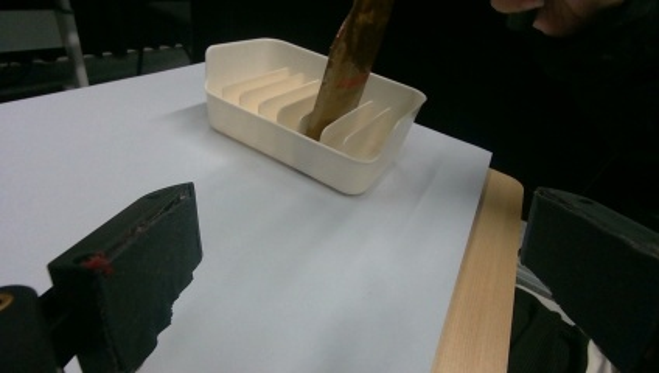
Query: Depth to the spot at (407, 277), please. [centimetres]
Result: 28.1 centimeters
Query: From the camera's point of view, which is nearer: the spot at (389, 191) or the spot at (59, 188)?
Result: the spot at (59, 188)
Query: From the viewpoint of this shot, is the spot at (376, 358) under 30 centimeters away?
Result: yes
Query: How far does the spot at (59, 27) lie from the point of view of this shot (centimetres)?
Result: 142.0 centimeters
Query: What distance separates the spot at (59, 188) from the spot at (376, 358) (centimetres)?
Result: 28.9 centimeters
